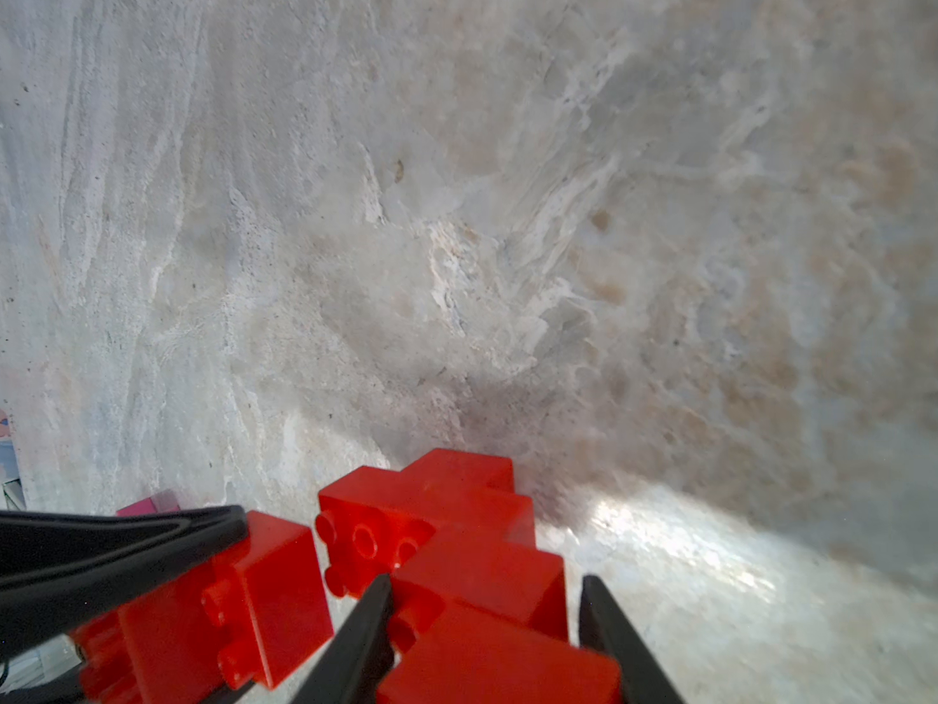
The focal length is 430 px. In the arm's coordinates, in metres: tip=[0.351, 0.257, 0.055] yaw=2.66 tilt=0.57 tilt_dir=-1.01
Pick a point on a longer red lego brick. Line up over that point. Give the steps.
Longer red lego brick: pixel (486, 675)
Spot straight below the gripper: (566, 507)
Error right in the image ≈ 0.011 m, after correcting for the viewing angle (in raw pixels, the point is left of the landing spot)
Error up in the image ≈ 0.008 m, after correcting for the viewing angle (in raw pixels, the point is below the landing spot)
Image right, in the arm's axes = (cos(yaw), sin(yaw)) = (cos(2.66), sin(2.66)) = (-0.886, 0.463)
Image up, in the arm's axes = (-sin(yaw), cos(yaw)) = (-0.463, -0.886)
Move = error right * image right + error up * image up = 0.011 * (-0.886, 0.463) + 0.008 * (-0.463, -0.886) = (-0.013, -0.002) m
New position = tip + move = (0.351, 0.257) + (-0.013, -0.002) = (0.338, 0.255) m
Distance to move = sqrt((-0.013)^2 + (-0.002)^2) = 0.013 m
Lined up already (within 0.02 m)? 0.013 < 0.02, so yes
